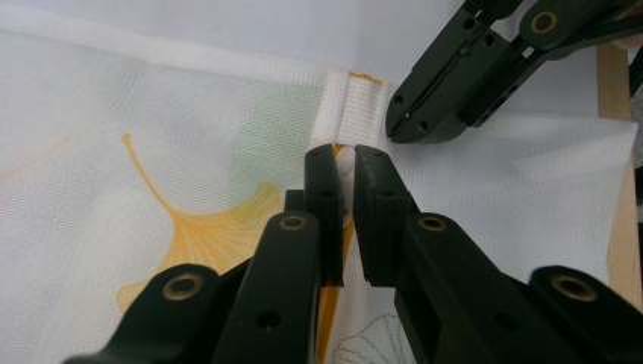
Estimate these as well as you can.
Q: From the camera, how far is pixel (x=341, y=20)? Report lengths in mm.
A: Close to 132 mm.
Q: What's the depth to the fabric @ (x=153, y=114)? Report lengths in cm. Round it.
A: Estimated at 11 cm.
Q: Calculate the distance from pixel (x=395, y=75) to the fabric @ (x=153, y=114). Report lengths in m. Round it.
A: They're about 0.09 m apart.
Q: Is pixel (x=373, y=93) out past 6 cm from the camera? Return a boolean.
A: True
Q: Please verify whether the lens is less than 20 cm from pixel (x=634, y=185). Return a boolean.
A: True
